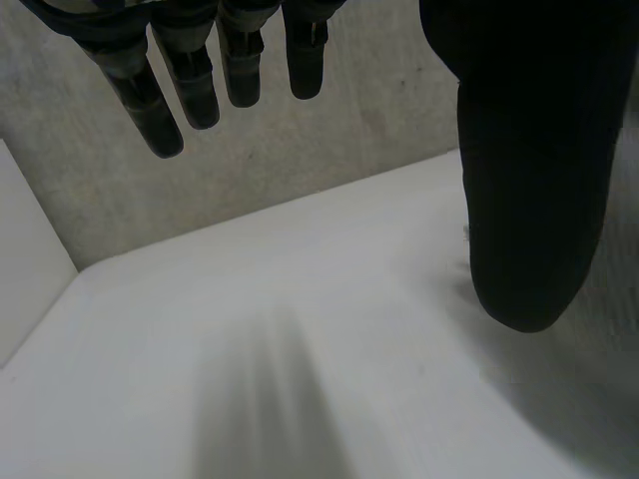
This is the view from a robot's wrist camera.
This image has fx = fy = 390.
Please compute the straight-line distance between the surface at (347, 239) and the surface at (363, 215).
approx 8.7 cm

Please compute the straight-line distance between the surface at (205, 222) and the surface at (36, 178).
approx 27.9 cm

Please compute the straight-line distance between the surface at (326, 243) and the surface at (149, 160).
approx 36.9 cm

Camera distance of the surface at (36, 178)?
It's about 64.5 cm away.

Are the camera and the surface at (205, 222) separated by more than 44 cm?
yes

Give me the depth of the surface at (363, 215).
Roughly 59.1 cm.

